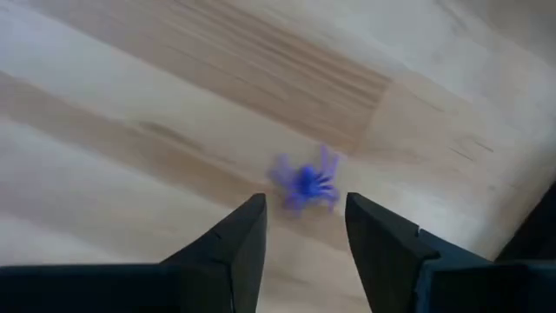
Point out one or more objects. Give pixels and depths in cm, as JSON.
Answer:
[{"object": "purple spider", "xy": [306, 182], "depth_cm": 12.8}]

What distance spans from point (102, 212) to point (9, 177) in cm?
3.8

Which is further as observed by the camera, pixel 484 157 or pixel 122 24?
pixel 484 157

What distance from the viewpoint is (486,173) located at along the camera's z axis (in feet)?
0.443

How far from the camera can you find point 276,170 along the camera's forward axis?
0.125 metres

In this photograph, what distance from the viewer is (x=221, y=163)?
0.122 meters

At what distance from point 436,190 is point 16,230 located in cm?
19.2

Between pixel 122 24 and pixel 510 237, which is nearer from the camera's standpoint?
pixel 122 24

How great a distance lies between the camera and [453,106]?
12.4cm

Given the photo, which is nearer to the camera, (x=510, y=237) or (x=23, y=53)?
(x=23, y=53)

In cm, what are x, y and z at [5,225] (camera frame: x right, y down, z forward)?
(-12.1, 3.0, 12.2)

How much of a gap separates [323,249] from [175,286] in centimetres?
11.4

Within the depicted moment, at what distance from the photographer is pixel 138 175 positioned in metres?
0.121

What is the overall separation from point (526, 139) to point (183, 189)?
0.160 m

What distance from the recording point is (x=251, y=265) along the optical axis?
3.03 inches

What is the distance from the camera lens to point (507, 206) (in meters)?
0.142

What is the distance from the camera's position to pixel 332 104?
119 millimetres

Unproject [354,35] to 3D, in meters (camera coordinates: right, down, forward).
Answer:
(0.029, -0.048, 0.112)
